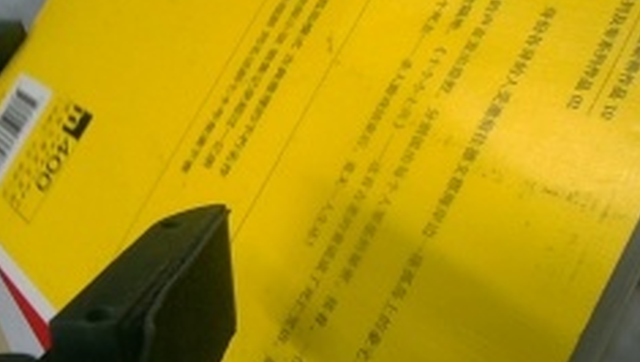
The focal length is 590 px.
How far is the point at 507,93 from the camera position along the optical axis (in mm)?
113

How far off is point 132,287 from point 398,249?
0.06 meters

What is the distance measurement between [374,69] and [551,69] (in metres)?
0.04

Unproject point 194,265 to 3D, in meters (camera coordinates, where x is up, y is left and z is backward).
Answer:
(-0.012, 0.017, -0.084)

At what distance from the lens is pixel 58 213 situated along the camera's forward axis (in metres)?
0.19

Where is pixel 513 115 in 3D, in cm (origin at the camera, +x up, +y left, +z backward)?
(1.3, -3.7, -11.1)

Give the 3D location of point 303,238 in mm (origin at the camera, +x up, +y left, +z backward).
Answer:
(-13, 3, -132)

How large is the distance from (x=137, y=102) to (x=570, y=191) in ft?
0.42

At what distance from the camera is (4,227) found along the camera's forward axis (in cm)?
20.3

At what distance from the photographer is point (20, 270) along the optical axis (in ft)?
0.63

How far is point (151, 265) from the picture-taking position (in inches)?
3.16

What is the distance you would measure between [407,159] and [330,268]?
0.092 ft

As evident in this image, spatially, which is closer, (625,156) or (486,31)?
(625,156)

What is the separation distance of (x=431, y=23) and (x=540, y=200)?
0.05 meters

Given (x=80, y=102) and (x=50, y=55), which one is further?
(x=50, y=55)

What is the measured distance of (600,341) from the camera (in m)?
0.10

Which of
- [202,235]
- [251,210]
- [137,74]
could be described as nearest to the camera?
[202,235]

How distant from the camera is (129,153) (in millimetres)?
177

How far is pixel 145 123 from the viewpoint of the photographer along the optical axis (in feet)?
0.58

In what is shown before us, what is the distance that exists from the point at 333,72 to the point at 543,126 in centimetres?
5.4

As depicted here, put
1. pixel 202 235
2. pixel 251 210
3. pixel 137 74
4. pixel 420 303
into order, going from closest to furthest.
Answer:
pixel 202 235
pixel 420 303
pixel 251 210
pixel 137 74

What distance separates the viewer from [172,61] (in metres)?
0.18
